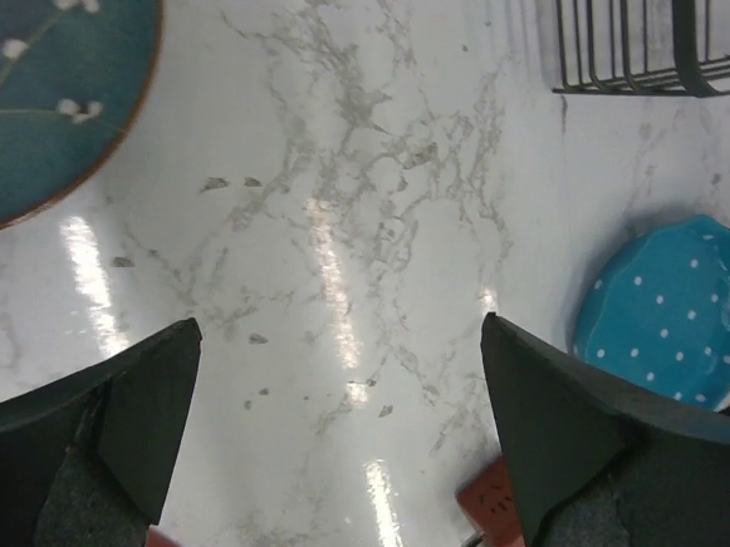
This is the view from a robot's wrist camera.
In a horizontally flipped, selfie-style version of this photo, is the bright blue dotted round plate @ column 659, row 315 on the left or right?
Left.
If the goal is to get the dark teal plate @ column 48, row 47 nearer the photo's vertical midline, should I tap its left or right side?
Left.
